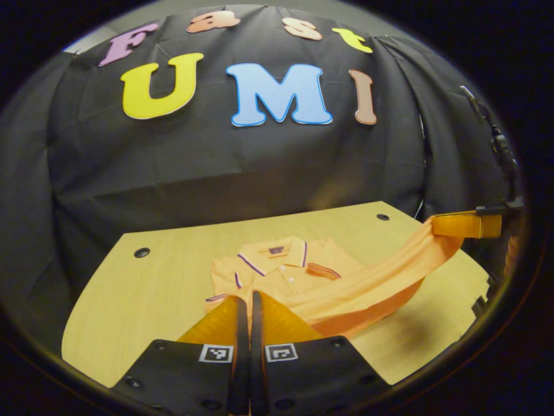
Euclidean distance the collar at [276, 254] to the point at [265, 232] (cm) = 11.8
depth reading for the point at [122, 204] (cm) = 49.9
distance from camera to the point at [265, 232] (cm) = 54.1
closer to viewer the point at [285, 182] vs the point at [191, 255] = point at [191, 255]
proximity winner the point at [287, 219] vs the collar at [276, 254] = collar at [276, 254]
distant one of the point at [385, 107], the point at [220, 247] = point at [385, 107]
